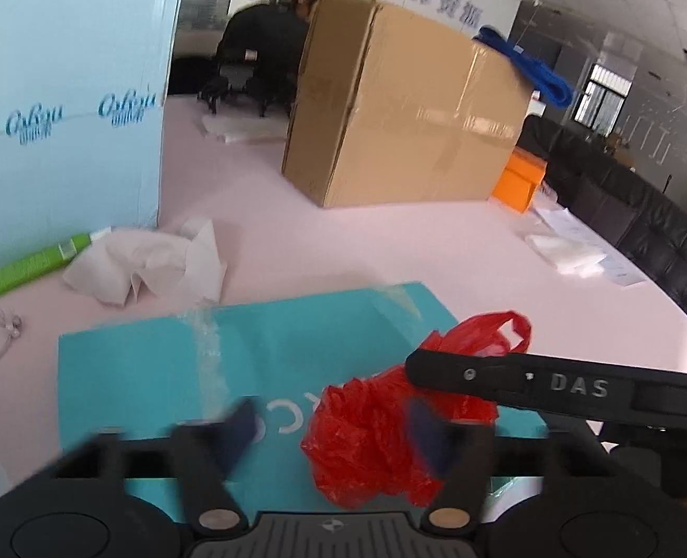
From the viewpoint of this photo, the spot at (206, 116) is 0.743 m away.
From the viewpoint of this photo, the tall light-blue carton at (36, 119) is 0.227 m away.
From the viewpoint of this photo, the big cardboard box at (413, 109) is 0.474 m away.
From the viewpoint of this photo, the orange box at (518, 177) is 0.730 m away.
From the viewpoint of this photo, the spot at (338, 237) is 0.455 m away.
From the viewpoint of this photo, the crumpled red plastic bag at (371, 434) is 0.148 m away.
